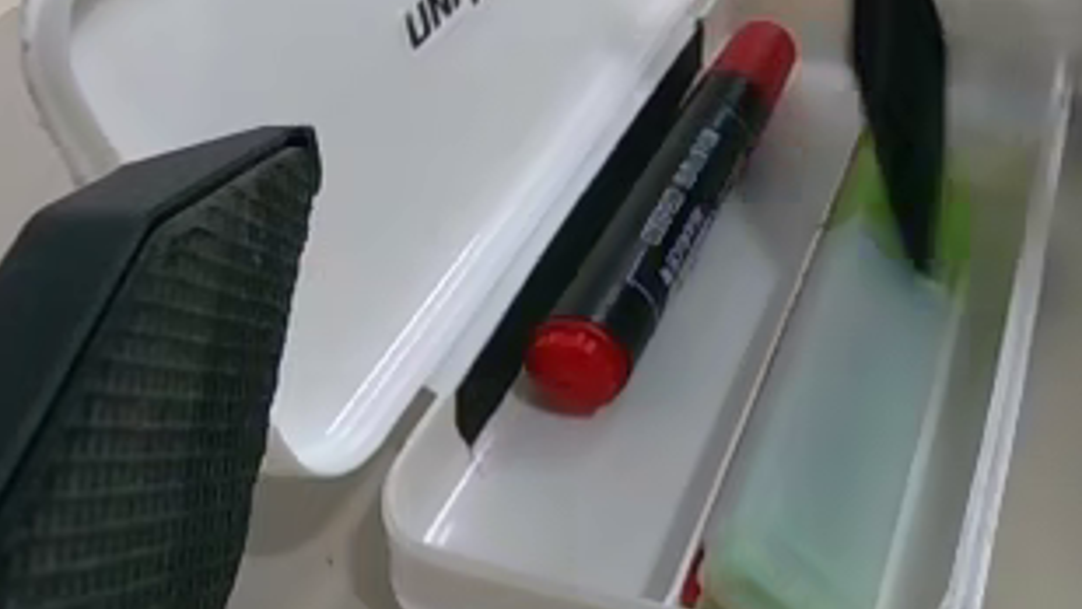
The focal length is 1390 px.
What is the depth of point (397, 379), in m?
0.218
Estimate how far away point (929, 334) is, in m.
0.251
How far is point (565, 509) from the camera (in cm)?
21.6
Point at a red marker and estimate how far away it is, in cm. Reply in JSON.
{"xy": [600, 327], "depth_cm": 21.4}
